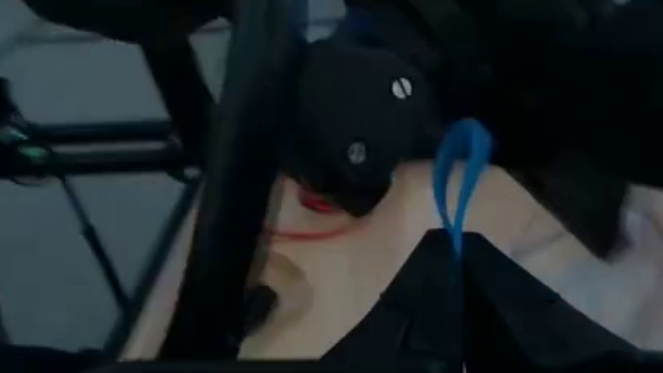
1. How far away does the surface at (126,159) sit from the point where this was shot?
580mm
2. How far away does the surface at (155,292) sit from the point where this was shot?
447mm
3. How far away does the surface at (158,169) sit from the point where this was shot?
571mm
4. How far away does the surface at (124,372) sit from the point where this was shot?
39mm
5. How far away does the surface at (360,229) sit from the point where this was shot?
462mm
6. How far away does the surface at (366,49) sit from the point where this was shot?
130mm
7. What depth does the camera see the surface at (563,194) at?
168mm
8. Between the surface at (366,49) and the surface at (155,292), how far is it?
371mm
